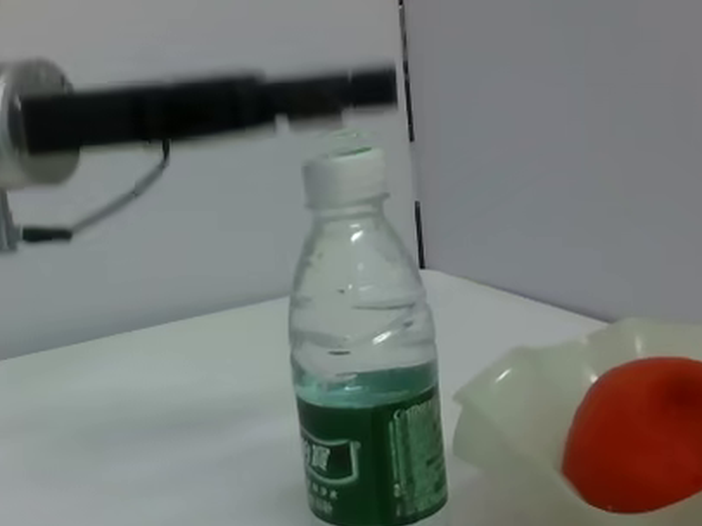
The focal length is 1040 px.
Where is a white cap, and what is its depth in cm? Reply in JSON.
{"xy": [346, 177], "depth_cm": 39.6}
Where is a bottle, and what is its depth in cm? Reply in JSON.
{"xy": [362, 319], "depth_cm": 40.4}
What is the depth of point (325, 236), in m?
0.409
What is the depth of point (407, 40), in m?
0.896
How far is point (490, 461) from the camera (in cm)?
43.7
